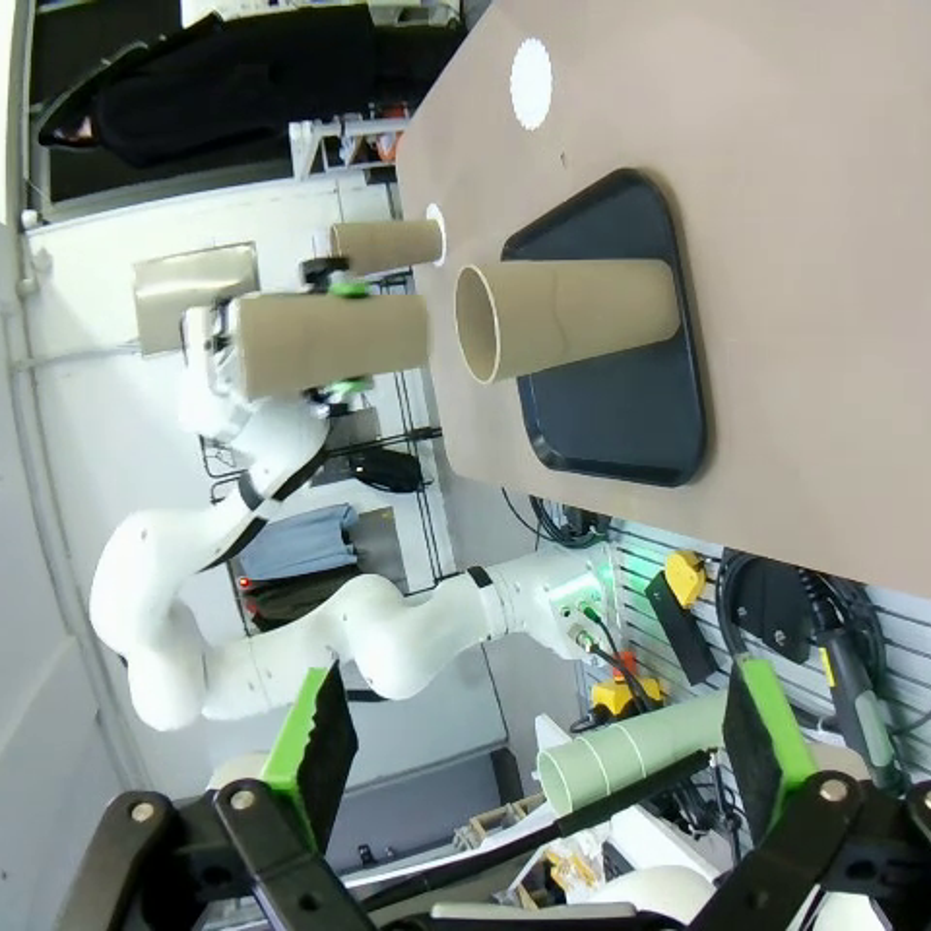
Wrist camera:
Q1. Can you tell me if the cup is narrow enough for a gripper that opens to 50mm?
(a) No
(b) Yes
A1. a

Q2. Given the location of the black tray seen at 621,416, what camera-frame translation (left/right, up/down, forward/back) would bring the cup seen at 530,319 to it?
(a) 86mm left, 47mm down and 187mm forward
(b) 86mm right, 47mm down and 187mm forward
(c) 86mm right, 47mm up and 187mm forward
(d) 86mm left, 47mm up and 187mm forward
A2. b

